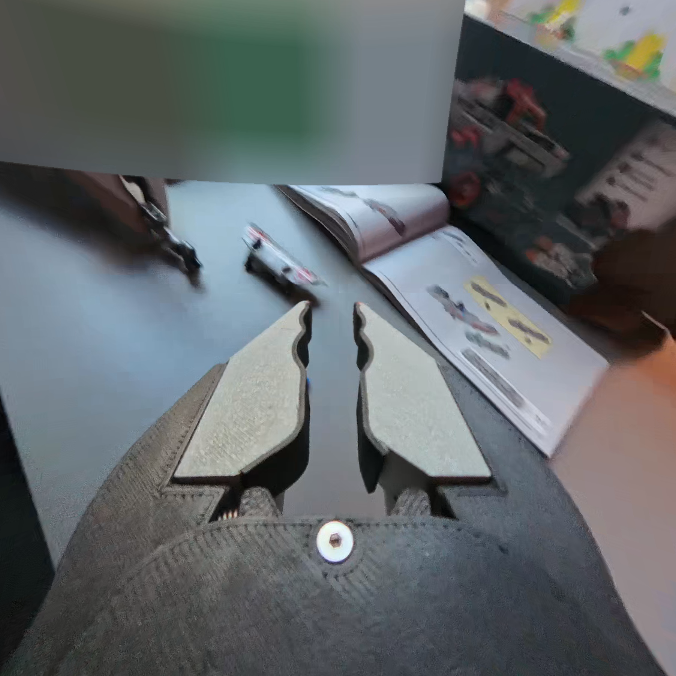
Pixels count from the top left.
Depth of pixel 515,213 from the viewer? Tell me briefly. Around 27.4 cm.
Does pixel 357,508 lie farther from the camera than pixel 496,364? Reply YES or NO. NO
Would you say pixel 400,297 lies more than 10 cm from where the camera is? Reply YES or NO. YES
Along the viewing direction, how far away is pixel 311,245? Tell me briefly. The depth is 26.3 cm.
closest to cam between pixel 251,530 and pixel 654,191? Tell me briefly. Closer: pixel 251,530
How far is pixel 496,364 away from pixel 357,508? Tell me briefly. My estimate is 15.1 cm.
